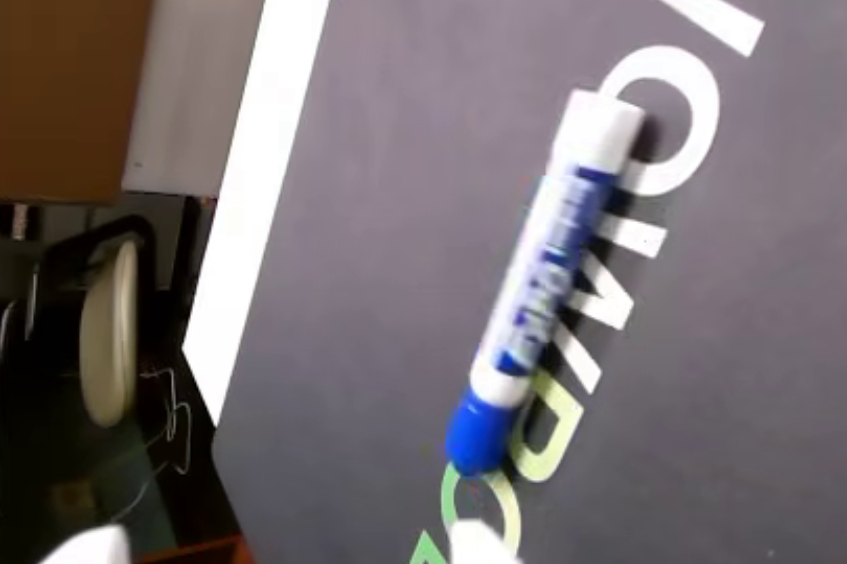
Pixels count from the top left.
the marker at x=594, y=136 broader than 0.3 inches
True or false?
True

